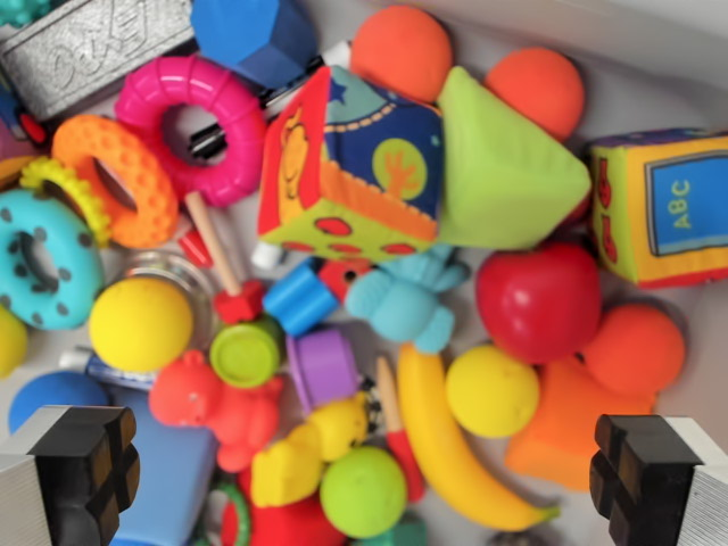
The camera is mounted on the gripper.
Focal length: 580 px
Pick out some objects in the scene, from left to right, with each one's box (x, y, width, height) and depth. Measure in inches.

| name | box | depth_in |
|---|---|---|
| yellow ball | [0, 306, 27, 73] | 15.8 |
| turquoise spotted ring | [0, 189, 104, 141] | 15.3 |
| orange ring | [52, 115, 127, 133] | 13.4 |
| yellow ball | [90, 278, 103, 94] | 14.2 |
| pink ring | [115, 56, 151, 151] | 13.6 |
| red bear figurine | [149, 350, 134, 122] | 14.9 |
| colorful fabric cube | [258, 67, 186, 195] | 11.4 |
| purple cup | [287, 329, 72, 86] | 15.0 |
| green ball | [321, 446, 86, 92] | 15.6 |
| orange ball | [350, 6, 103, 96] | 12.5 |
| yellow banana | [398, 345, 162, 186] | 16.0 |
| green triangular block | [438, 67, 152, 182] | 11.9 |
| yellow ball | [446, 345, 94, 93] | 14.8 |
| red apple | [475, 242, 127, 122] | 13.5 |
| orange ball | [483, 48, 102, 94] | 12.7 |
| orange ball | [581, 304, 105, 91] | 14.3 |
| colorful fabric cube | [592, 130, 136, 158] | 12.4 |

